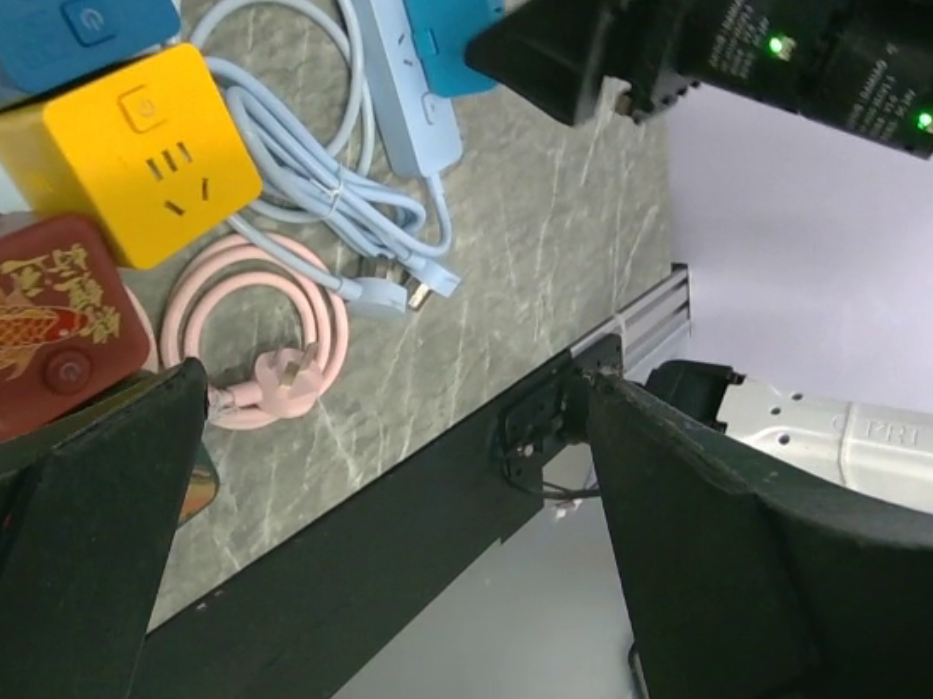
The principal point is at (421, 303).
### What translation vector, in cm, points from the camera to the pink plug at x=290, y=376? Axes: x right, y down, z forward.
[-6.7, 3.7, 33.8]

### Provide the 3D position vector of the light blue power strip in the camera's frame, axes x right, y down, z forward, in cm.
[-0.2, -10.6, 39.5]

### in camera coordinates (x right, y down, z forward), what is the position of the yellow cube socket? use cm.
[-9.1, -5.0, 21.4]

